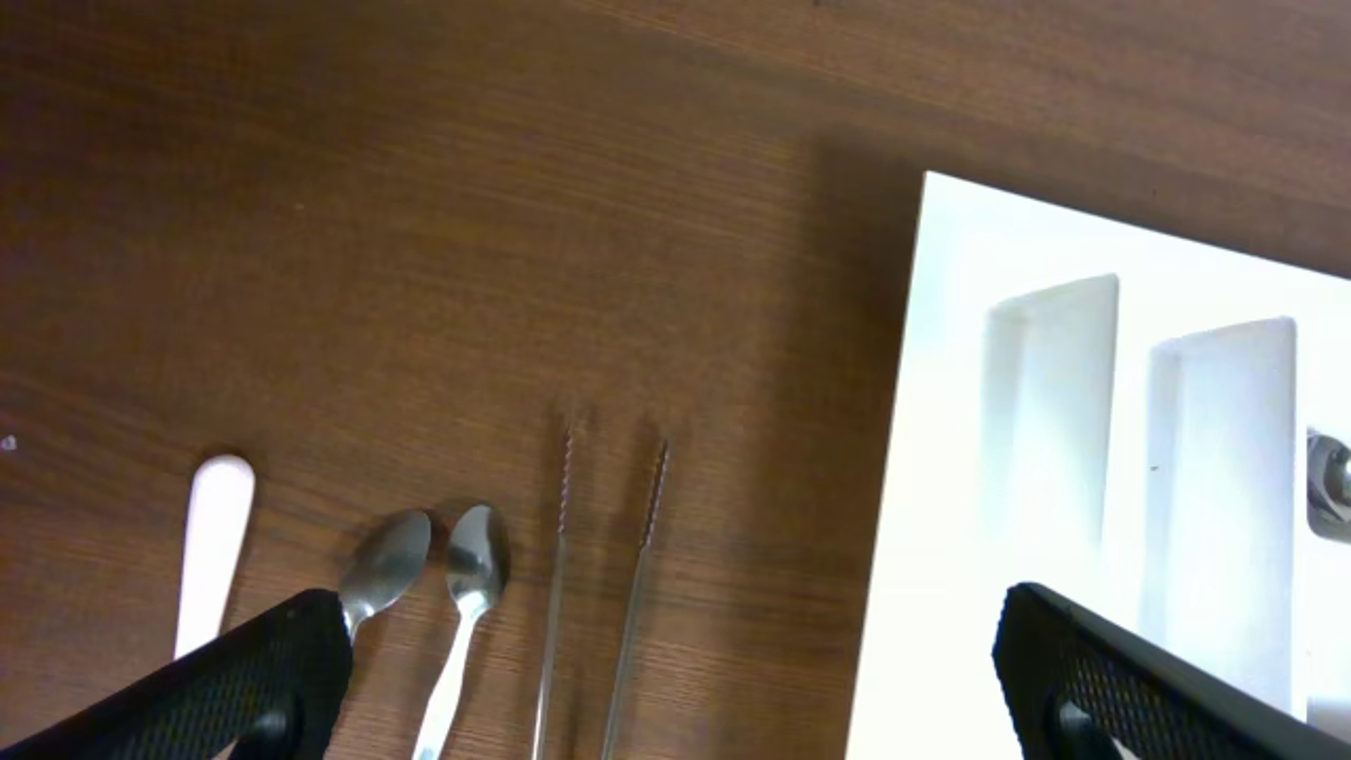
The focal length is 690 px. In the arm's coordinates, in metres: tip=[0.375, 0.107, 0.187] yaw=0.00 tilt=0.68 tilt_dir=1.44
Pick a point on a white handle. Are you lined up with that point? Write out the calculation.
White handle: pixel (444, 704)
Going straight down, the gripper lands at: (624, 564)
Offset right in the picture: about -0.069 m
Offset up in the picture: about -0.053 m
Picture right, in the arm's axes = (cos(yaw), sin(yaw)) = (cos(0.00), sin(0.00)) = (1.000, 0.000)
Picture up, in the arm's axes = (-sin(yaw), cos(yaw)) = (0.000, 1.000)
Move = offset right * picture right + offset up * picture up = -0.069 * (1.000, 0.000) + (-0.053) * (0.000, 1.000) = (-0.069, -0.053) m
Goal = tip + move = (0.375, 0.107) + (-0.069, -0.053) = (0.306, 0.054) m
Distance to move = sqrt((-0.069)^2 + (-0.053)^2) = 0.087 m
Lined up (within 0.02 m)? 0.087 >= 0.02, so no
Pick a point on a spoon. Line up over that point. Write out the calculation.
Spoon: pixel (391, 552)
Going straight down, the gripper lands at: (624, 564)
Offset right in the picture: about -0.092 m
Offset up in the picture: about 0.005 m
Picture right, in the arm's axes = (cos(yaw), sin(yaw)) = (cos(0.00), sin(0.00)) = (1.000, 0.000)
Picture up, in the arm's axes = (-sin(yaw), cos(yaw)) = (0.000, 1.000)
Move = offset right * picture right + offset up * picture up = -0.092 * (1.000, 0.000) + 0.005 * (0.000, 1.000) = (-0.092, 0.005) m
Goal = tip + move = (0.375, 0.107) + (-0.092, 0.005) = (0.283, 0.112) m
Distance to move = sqrt((-0.092)^2 + 0.005^2) = 0.092 m
Lined up to begin with (within 0.02 m)? 0.092 >= 0.02, so no
